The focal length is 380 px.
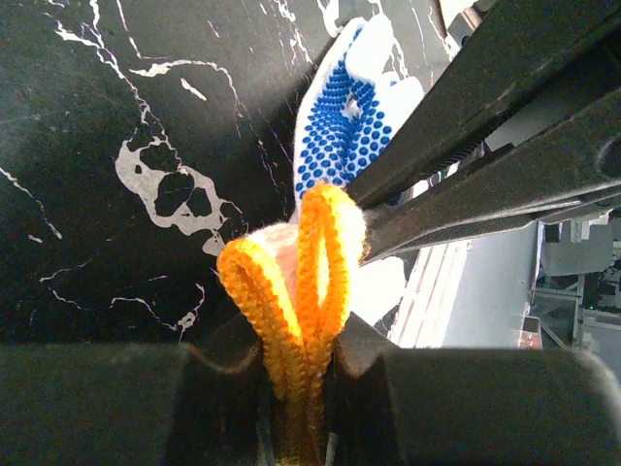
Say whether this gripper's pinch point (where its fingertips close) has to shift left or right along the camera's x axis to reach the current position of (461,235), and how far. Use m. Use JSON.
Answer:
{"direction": "right", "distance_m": 0.052}

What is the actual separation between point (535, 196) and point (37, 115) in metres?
0.115

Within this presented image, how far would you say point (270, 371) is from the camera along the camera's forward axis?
0.249ft

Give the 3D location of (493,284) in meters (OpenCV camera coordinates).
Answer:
(0.249, 0.063, 0.494)

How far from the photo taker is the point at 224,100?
0.451 ft

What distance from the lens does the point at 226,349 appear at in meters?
0.077

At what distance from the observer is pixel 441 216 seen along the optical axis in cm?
8.8

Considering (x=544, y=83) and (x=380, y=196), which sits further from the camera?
(x=380, y=196)

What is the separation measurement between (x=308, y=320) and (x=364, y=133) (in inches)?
3.52

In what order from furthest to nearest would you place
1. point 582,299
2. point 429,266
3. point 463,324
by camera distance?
point 582,299
point 463,324
point 429,266

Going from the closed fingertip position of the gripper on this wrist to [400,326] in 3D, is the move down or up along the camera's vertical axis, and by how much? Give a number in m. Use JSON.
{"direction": "down", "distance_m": 0.046}

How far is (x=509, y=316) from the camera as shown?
0.606 metres

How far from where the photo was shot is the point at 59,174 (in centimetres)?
9.7

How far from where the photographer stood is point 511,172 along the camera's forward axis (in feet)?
0.256

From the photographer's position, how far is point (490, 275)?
1.578 ft

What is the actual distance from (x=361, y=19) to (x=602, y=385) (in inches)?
8.57

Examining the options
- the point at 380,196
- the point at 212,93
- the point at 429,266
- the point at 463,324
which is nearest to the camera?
the point at 380,196

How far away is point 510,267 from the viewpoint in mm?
588

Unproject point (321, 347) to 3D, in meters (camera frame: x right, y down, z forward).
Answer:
(0.004, 0.023, 0.080)

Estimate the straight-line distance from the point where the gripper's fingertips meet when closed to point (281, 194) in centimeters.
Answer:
4.1

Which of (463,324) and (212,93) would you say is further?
(463,324)

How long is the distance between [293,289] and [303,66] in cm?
12.4

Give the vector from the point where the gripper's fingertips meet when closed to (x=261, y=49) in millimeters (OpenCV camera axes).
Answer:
(-16, -93, 1)

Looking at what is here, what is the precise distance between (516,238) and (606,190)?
1.893 ft

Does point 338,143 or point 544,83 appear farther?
point 338,143

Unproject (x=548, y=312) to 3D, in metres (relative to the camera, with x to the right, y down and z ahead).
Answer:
(2.077, 0.640, 3.183)
